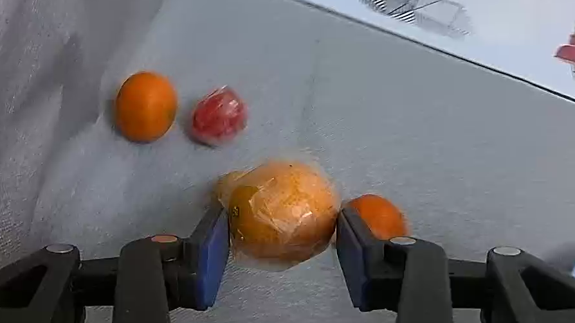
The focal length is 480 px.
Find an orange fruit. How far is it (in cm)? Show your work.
Position in the image: (147, 101)
Opposite edges: (145, 72), (145, 142)
Size in the image = 142 - 72 = 70 px
Physical size ≈ 3.8 cm
Depth = focal length · physical size / size in the image = 480 · 3.8 / 70 = 26.1 cm
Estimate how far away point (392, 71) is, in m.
0.37
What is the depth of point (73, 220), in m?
0.21
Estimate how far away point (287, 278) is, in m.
0.23
